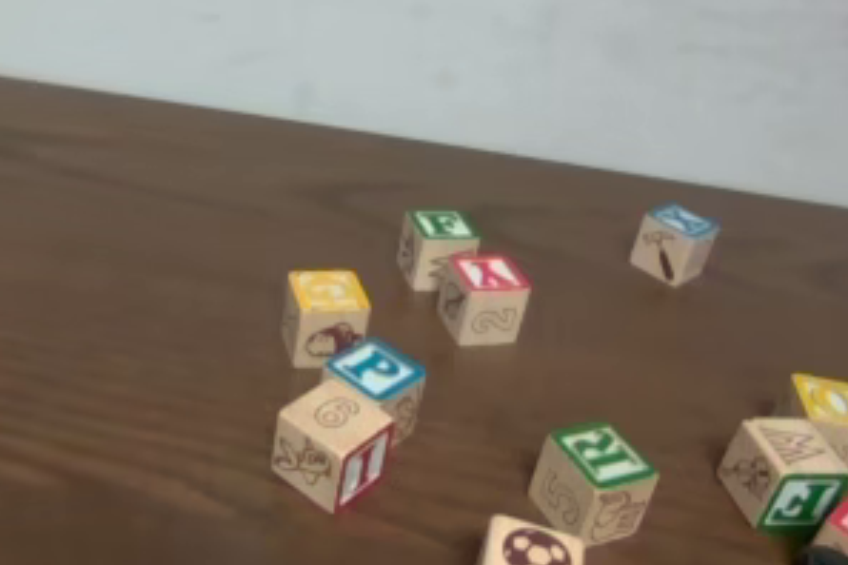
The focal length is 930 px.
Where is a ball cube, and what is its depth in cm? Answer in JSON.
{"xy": [592, 475], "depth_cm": 31.6}
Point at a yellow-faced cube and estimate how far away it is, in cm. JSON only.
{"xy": [529, 563], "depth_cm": 27.9}
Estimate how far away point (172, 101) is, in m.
0.625
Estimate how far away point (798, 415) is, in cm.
36.9
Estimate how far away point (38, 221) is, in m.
0.472
